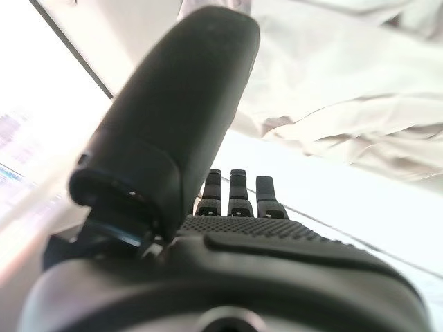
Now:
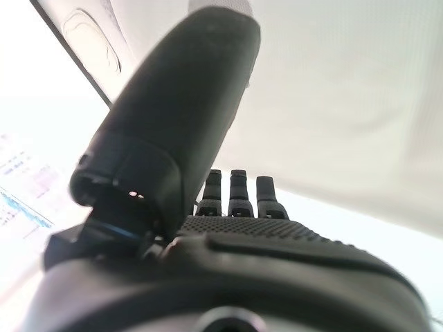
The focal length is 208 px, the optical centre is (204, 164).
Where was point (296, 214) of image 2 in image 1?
[253, 154]
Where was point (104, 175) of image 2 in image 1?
on the gripper
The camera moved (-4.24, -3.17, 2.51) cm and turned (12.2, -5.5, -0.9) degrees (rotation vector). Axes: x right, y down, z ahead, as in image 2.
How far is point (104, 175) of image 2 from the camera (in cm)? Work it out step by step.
Match in image 1: it moves with the camera, so can't triangulate
Depth by eye ≈ 4.5 cm
